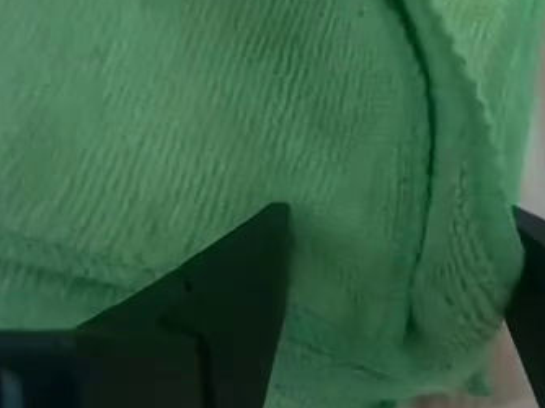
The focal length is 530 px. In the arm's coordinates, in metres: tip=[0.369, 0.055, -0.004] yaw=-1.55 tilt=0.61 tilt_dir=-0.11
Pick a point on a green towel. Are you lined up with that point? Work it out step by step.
Green towel: pixel (165, 31)
Spot straight below the gripper: (390, 221)
Error right in the image ≈ -0.048 m
Error up in the image ≈ 0.039 m
Image right, in the arm's axes = (cos(yaw), sin(yaw)) = (cos(-1.55), sin(-1.55)) = (0.021, -1.000)
Image up, in the arm's axes = (-sin(yaw), cos(yaw)) = (1.000, 0.021)
Move = error right × image right + error up × image up = -0.048 × (0.021, -1.000) + 0.039 × (1.000, 0.021) = (0.038, 0.049) m
New position = tip + move = (0.369, 0.055) + (0.038, 0.049) = (0.407, 0.104) m
Length of the move = √(0.038² + 0.049²) = 0.062 m
Lined up (within 0.02 m)? 0.062 ≥ 0.02, so no
